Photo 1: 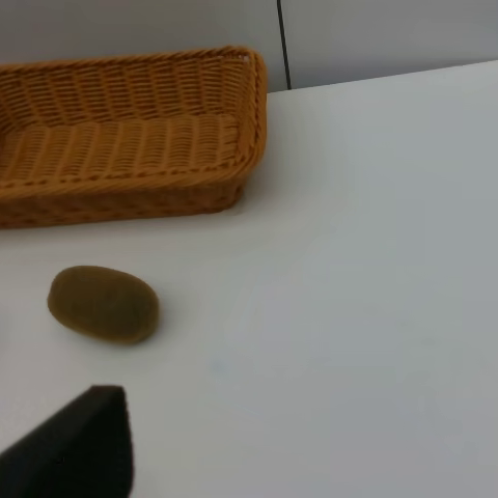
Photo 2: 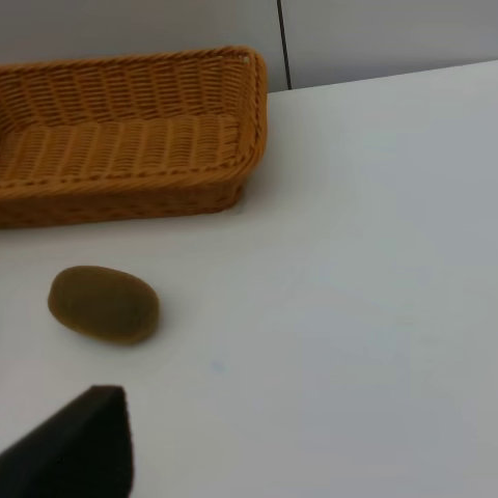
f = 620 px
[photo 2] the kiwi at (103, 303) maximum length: 7.6 cm
